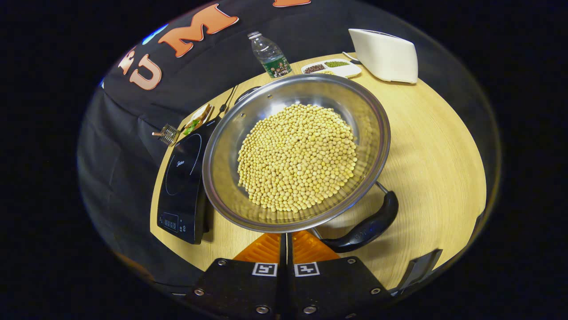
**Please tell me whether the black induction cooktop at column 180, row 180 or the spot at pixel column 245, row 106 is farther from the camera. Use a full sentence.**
Measured from the camera, the farther of the black induction cooktop at column 180, row 180 and the spot at pixel column 245, row 106 is the black induction cooktop at column 180, row 180.

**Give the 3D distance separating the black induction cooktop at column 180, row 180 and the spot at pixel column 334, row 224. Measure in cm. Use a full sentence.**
The distance from the black induction cooktop at column 180, row 180 to the spot at pixel column 334, row 224 is 31.9 centimeters.

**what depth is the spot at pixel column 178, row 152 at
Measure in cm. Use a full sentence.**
The spot at pixel column 178, row 152 has a depth from the camera of 34.3 centimeters.

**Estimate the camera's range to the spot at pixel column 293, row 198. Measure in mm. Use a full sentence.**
The spot at pixel column 293, row 198 has a depth from the camera of 171 millimeters.

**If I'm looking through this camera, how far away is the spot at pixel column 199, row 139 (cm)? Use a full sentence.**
Measured from the camera, the spot at pixel column 199, row 139 is 30.0 centimeters away.

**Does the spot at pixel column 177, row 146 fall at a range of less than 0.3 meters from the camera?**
no

